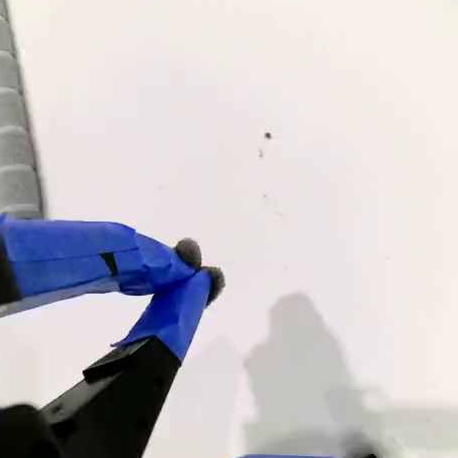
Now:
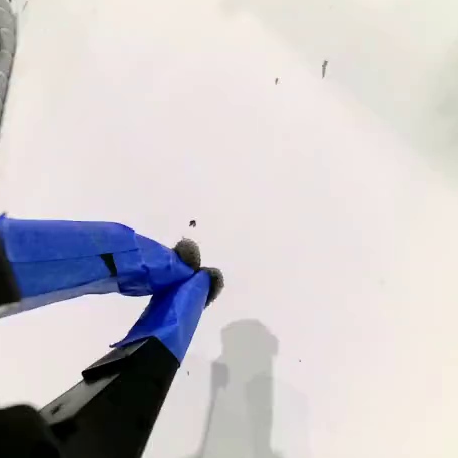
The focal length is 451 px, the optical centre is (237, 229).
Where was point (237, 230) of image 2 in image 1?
[311, 148]
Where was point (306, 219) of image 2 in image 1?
[381, 134]
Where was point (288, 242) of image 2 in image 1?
[364, 157]
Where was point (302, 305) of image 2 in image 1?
[384, 215]
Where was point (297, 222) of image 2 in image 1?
[372, 138]
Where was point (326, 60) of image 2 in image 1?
out of view
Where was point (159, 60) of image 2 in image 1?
out of view
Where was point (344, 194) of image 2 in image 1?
[418, 106]
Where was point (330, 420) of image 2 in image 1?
[417, 307]
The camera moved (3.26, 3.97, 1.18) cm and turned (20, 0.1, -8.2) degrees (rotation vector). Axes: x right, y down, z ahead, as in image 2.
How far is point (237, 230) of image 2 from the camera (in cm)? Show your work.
Match in image 1: (311, 148)
Lens distortion: small
Without the rotation = (311, 148) rotated by (-20, -0.1, 8.2) degrees = (310, 318)
Shift in y = 318 − 230 = 88 px
Pixels from centre = 318 − 229 = 89 px
Depth = (focal length × move down − pixels from centre × move ahead) ÷ shift = (451 × 3.97 − 89 × 1.18) ÷ 88 = (1790.47 − 105.02) ÷ 88 = 1685.45 ÷ 88 = 19.2 cm
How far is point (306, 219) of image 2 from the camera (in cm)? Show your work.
Match in image 1: (381, 134)
Lens distortion: small
Without the rotation = (381, 134) rotated by (-20, -0.1, 8.2) degrees = (380, 314)
Shift in y = 314 − 219 = 95 px
Pixels from centre = 314 − 229 = 85 px
Depth = (focal length × move down − pixels from centre × move ahead) ÷ shift = (451 × 3.97 − 85 × 1.18) ÷ 95 = (1790.47 − 100.3) ÷ 95 = 1690.17 ÷ 95 = 17.8 cm
